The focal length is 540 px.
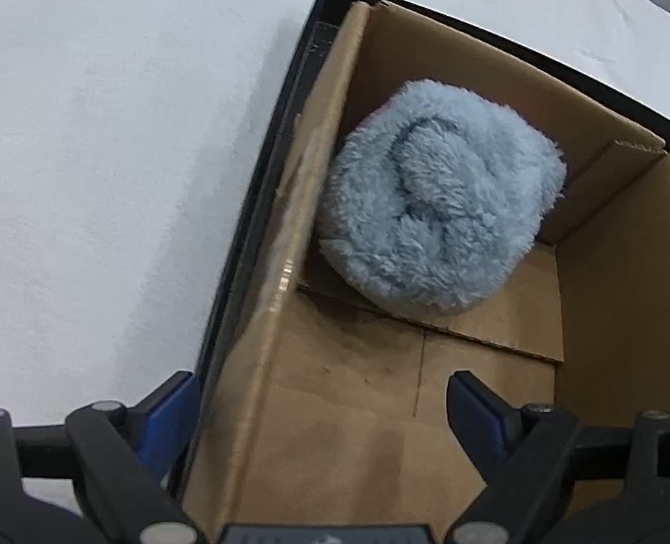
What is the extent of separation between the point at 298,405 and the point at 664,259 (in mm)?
150

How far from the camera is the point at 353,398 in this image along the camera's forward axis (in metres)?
0.195

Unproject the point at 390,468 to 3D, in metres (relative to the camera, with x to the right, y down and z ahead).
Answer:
(0.020, 0.072, 0.188)

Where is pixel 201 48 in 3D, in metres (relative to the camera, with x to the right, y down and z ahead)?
(-0.074, -0.123, 0.272)

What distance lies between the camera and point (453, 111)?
0.164 metres

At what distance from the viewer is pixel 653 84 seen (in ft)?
1.383

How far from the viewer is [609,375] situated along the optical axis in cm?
19.4

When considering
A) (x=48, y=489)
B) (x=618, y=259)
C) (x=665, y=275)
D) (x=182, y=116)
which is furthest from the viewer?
(x=182, y=116)

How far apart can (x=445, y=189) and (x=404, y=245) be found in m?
0.021

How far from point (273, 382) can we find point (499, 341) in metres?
0.097

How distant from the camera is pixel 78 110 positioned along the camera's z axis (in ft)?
0.759

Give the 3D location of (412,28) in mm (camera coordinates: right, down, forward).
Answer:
(27, -84, 171)

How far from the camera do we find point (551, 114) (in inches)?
7.41

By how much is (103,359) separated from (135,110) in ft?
0.411

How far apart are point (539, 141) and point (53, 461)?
0.173m

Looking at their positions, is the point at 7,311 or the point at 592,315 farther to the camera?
the point at 592,315

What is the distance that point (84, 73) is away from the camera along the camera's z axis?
0.242 meters

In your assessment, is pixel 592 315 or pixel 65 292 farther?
pixel 592 315

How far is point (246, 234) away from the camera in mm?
210

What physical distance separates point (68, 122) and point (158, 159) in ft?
0.167

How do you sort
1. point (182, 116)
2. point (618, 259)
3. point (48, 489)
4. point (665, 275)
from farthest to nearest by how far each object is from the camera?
point (182, 116) → point (618, 259) → point (665, 275) → point (48, 489)

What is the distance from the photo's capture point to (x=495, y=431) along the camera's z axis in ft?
0.341

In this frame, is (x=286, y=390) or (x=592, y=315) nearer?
(x=286, y=390)
